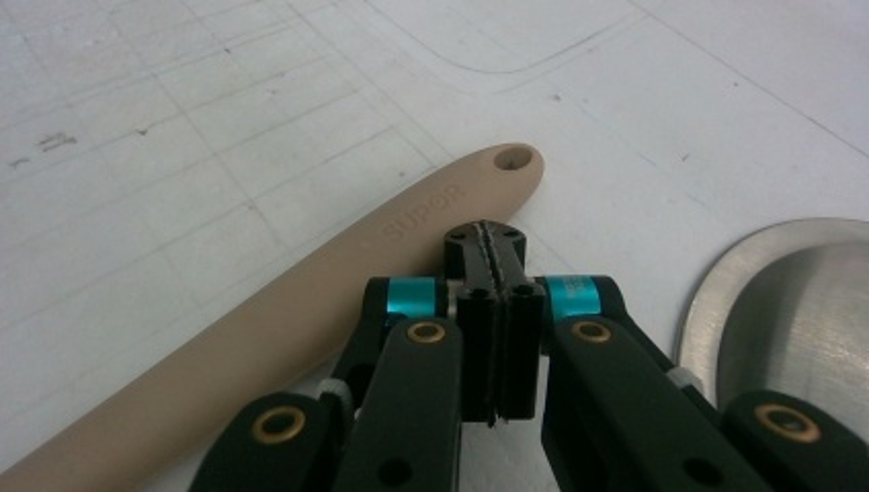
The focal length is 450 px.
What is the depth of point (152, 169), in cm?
11.8
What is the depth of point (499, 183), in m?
0.098
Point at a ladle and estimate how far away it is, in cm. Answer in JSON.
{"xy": [339, 275], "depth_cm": 8.6}
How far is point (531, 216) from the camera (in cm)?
12.4
